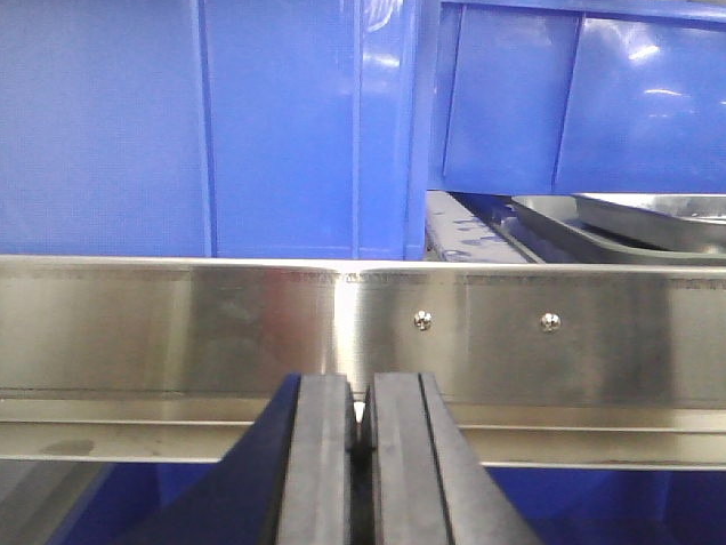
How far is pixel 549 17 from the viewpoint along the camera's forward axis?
49.2cm

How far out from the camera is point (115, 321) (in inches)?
9.91

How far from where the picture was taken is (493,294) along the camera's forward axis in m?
0.253

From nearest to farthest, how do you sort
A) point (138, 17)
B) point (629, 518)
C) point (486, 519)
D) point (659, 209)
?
point (486, 519) < point (138, 17) < point (659, 209) < point (629, 518)

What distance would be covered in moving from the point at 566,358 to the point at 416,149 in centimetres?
12.0

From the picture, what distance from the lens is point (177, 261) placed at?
0.817ft

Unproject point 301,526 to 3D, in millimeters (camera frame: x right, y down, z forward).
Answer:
(-8, 32, 75)

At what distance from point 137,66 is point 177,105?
0.075 ft

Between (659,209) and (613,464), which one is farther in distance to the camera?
(659,209)

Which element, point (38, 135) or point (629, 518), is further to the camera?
point (629, 518)

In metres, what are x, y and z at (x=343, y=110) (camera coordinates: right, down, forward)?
(-0.009, -0.075, 0.260)

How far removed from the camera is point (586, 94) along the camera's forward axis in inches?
20.28

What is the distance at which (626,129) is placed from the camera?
534 millimetres

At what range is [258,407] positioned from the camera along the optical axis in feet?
0.851

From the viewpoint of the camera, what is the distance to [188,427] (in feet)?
0.856

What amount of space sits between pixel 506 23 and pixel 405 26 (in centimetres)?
29.2

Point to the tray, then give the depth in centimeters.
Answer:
(637, 221), 40.0 centimeters

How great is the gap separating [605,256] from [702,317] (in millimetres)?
55
